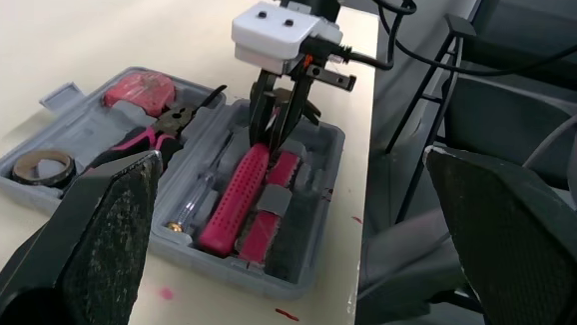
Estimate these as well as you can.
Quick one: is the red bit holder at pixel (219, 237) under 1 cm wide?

No

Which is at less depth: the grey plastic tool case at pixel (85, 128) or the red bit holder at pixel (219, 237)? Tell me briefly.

the red bit holder

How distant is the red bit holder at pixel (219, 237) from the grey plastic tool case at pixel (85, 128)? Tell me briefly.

Around 16.6 cm, point to point.

